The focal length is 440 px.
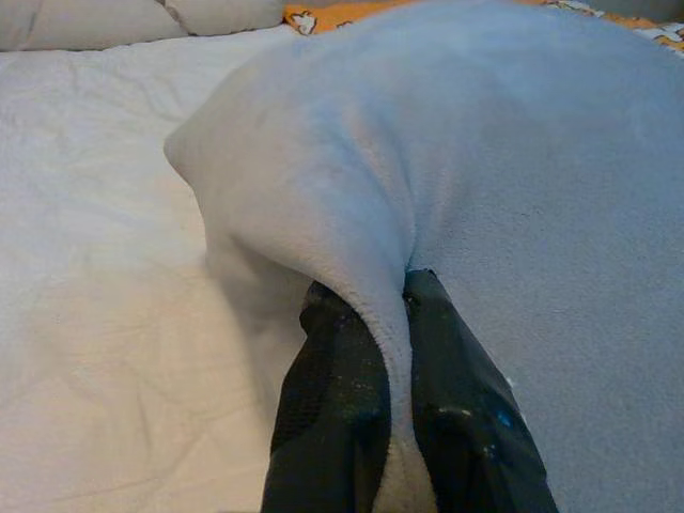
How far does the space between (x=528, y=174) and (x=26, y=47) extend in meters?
1.052

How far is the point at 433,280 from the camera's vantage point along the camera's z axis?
0.254 feet

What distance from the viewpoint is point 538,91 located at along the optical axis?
133mm

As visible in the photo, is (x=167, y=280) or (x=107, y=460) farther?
(x=167, y=280)

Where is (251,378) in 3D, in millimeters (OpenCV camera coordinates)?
(-66, 81, 297)

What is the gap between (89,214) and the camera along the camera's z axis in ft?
1.446

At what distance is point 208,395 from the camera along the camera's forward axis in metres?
0.286

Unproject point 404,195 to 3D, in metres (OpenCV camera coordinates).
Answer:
(0.013, -0.014, 0.099)

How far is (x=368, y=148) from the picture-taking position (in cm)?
10.2

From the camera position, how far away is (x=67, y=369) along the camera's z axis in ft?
0.983

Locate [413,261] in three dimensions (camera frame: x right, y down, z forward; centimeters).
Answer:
(1.4, 0.1, 9.7)

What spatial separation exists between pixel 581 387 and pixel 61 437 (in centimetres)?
29.4

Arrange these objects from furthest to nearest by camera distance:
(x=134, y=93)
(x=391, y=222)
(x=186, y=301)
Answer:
(x=134, y=93), (x=186, y=301), (x=391, y=222)

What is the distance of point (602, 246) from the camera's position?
0.108m

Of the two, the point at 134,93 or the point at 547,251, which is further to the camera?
the point at 134,93

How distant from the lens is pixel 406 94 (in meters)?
0.122

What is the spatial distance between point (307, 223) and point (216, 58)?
861mm

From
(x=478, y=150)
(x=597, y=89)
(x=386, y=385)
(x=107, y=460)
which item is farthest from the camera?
(x=107, y=460)

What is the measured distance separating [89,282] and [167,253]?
6.6cm

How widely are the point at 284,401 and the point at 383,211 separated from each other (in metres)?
0.041

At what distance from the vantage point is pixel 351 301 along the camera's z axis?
68mm

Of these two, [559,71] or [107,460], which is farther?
[107,460]

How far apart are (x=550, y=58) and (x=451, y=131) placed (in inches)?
2.43
